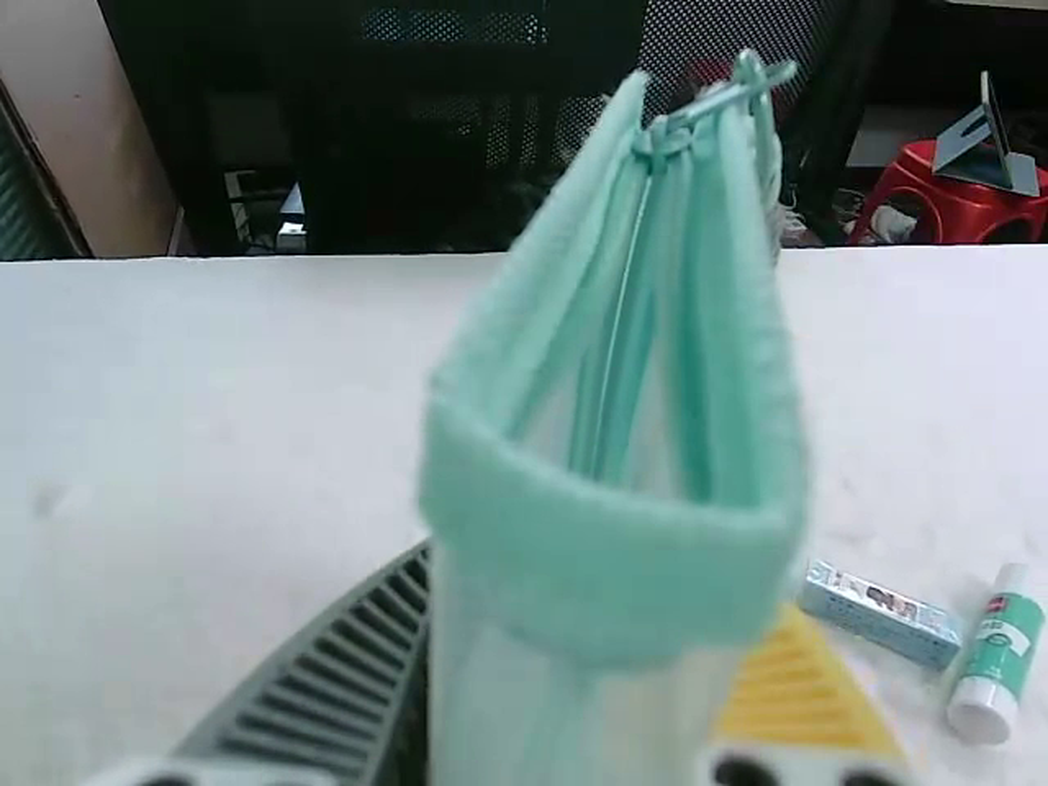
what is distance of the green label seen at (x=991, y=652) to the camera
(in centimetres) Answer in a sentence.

The green label seen at (x=991, y=652) lies at roughly 26.4 cm from the camera.

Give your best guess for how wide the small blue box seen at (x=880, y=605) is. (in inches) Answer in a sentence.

Width-wise, the small blue box seen at (x=880, y=605) comes in at 0.8 in.

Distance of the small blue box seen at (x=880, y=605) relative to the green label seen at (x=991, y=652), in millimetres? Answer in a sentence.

The distance of the green label seen at (x=991, y=652) from the small blue box seen at (x=880, y=605) is about 38 mm.

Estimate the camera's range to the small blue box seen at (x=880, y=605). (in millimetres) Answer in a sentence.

The estimated depth of the small blue box seen at (x=880, y=605) from the camera is 278 mm.

